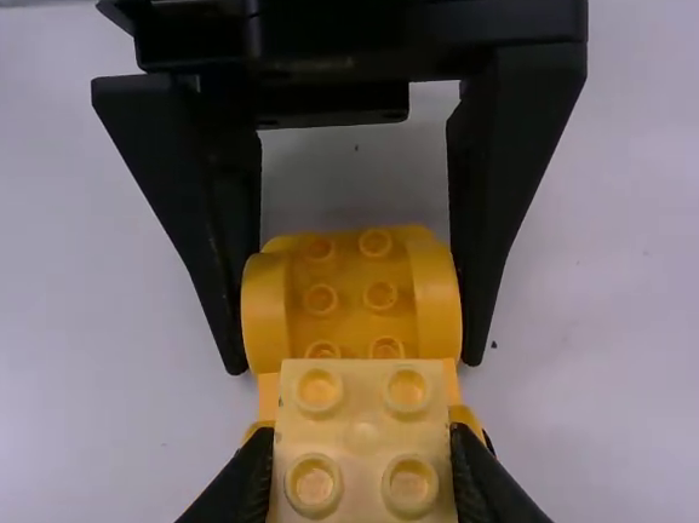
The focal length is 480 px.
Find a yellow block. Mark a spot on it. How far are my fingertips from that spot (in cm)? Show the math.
Where the fingertips would meet: pixel (361, 453), depth ≈ 9.5 cm
Yellow block: pixel (362, 482), depth ≈ 8.3 cm
Forward = object depth - fingertip depth = 8.3 - 9.5 = -1.2 cm
Right of the fingertips ≈ 0.0 cm
Down from the fingertips ≈ 0.1 cm
Straight-line distance = √(forward² + right² + down²) = √((-1.2)² + 0.0² + 0.1²) = 1.2 cm
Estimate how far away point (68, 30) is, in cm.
22.2
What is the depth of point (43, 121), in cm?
19.5
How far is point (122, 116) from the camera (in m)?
0.10
